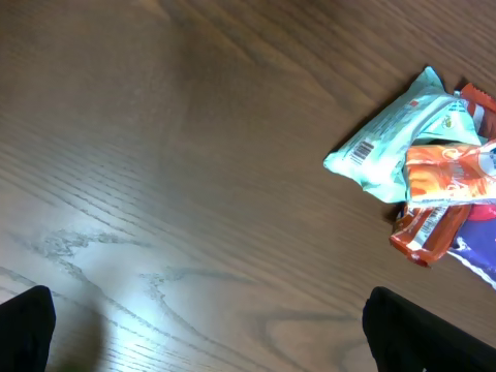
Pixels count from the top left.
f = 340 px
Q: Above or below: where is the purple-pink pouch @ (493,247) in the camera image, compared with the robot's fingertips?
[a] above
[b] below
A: a
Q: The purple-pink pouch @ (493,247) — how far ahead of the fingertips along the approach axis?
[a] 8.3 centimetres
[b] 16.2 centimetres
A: b
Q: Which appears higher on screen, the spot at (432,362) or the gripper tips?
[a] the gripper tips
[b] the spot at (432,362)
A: a
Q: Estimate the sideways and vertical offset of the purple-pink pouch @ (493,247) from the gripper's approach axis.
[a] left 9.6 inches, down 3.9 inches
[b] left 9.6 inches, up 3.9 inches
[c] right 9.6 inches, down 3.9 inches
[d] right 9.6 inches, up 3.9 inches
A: c
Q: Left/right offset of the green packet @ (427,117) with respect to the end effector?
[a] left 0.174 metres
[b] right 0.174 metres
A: b
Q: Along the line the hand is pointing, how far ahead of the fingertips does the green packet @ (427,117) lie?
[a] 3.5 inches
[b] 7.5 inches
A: b
